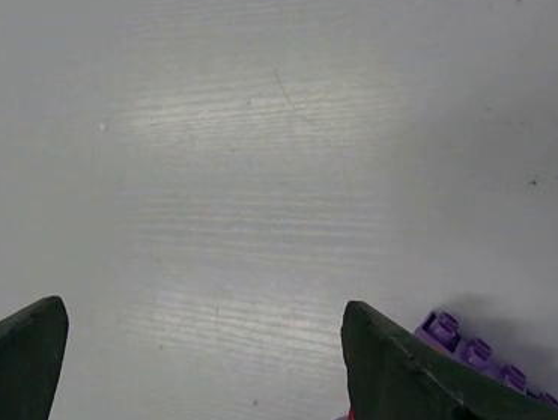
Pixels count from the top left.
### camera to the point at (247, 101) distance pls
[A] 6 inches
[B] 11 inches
B

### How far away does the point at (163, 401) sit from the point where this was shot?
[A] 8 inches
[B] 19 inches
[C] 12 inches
C

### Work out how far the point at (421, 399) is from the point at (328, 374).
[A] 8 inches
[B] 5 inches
A

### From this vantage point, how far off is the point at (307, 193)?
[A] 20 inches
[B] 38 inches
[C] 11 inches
C

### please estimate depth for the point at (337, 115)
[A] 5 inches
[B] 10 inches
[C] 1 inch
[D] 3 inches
B

